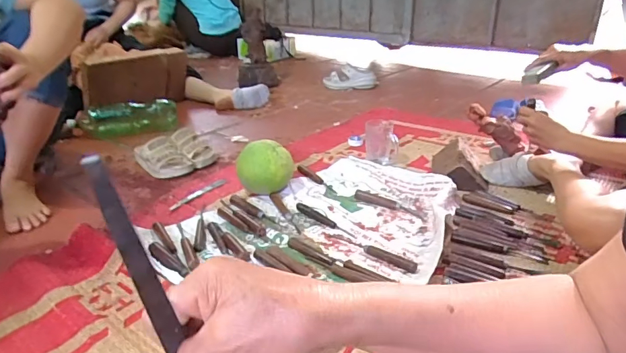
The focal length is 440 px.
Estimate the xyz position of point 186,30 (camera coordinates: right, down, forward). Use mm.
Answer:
(-689, -795, 2414)

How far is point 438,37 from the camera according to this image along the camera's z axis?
2.442 metres

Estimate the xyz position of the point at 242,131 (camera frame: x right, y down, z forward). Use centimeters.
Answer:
(-22.8, -14.8, 143.7)

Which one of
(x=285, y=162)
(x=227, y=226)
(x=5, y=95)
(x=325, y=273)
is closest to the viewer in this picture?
(x=5, y=95)

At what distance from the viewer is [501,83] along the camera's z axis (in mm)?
2073

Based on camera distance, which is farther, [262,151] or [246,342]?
[262,151]

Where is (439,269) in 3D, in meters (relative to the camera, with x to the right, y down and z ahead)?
(0.227, 0.166, 0.795)

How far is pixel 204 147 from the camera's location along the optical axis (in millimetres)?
1198

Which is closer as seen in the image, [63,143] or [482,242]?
[482,242]

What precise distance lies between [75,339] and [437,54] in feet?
7.618

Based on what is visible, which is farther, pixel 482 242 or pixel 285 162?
pixel 285 162

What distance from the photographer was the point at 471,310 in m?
0.283

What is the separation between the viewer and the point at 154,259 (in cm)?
78.2

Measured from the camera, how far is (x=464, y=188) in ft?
3.516

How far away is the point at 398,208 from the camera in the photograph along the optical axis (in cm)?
100.3

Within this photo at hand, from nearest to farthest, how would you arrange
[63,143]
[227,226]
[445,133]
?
[227,226]
[63,143]
[445,133]

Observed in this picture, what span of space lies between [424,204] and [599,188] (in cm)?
35.1

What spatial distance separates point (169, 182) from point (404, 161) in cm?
64.2

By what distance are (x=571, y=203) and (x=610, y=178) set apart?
1.596 feet

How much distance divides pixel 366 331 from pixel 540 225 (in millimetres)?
819

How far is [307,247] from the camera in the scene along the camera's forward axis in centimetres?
84.1

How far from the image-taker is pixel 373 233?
2.964ft

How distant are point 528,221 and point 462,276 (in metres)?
0.292
